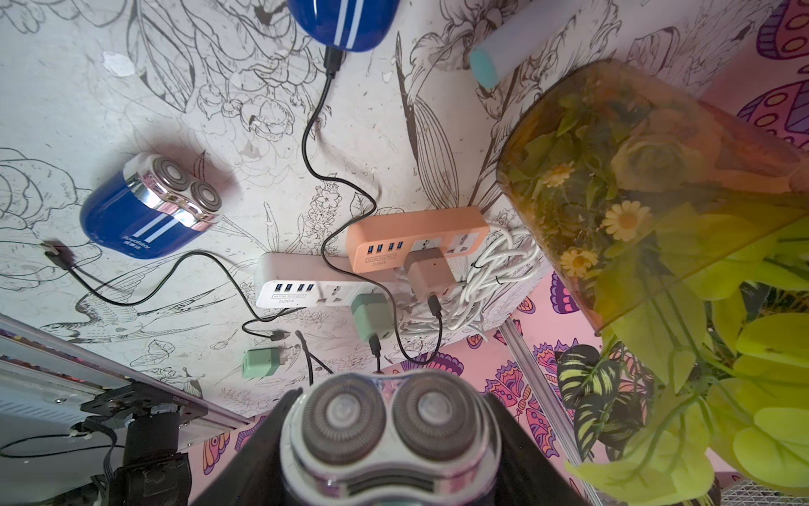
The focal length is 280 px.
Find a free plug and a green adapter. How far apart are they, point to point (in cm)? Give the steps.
Free plug: pixel (55, 252), depth ≈ 20.1 cm
Green adapter: pixel (371, 316), depth ≈ 32.4 cm
Offset in the image plane ≈ 22.7 cm
Depth offset = 32.4 - 20.1 = 12.3 cm
Total distance = √(offset in the image plane² + depth offset²) = √(22.7² + 12.3²) = 25.8 cm
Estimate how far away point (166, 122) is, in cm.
16.9
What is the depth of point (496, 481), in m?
0.06
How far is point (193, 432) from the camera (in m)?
0.60
